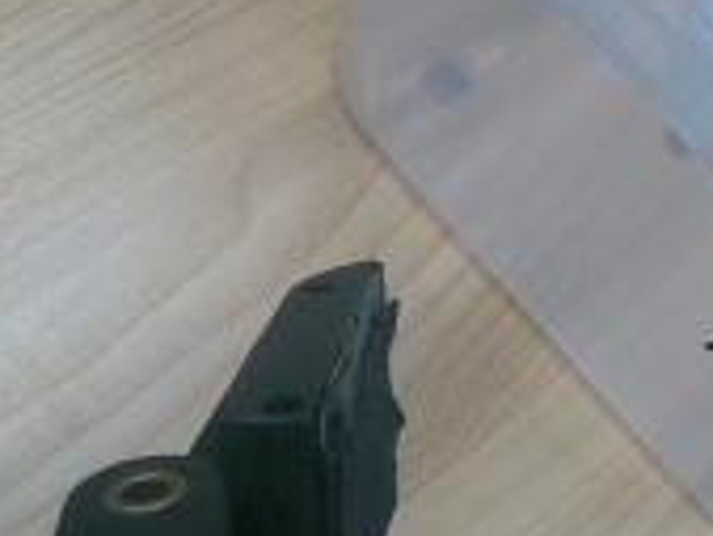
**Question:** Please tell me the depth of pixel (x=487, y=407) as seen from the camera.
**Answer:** The distance from the camera to pixel (x=487, y=407) is 209 mm.

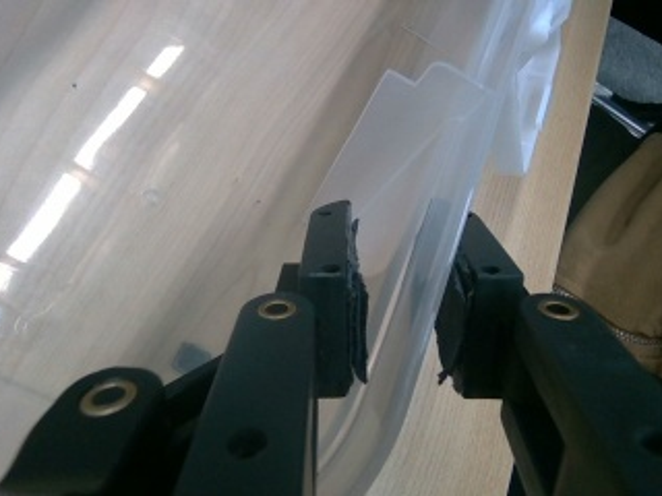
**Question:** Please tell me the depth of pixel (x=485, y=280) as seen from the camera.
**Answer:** The distance from the camera to pixel (x=485, y=280) is 76 mm.

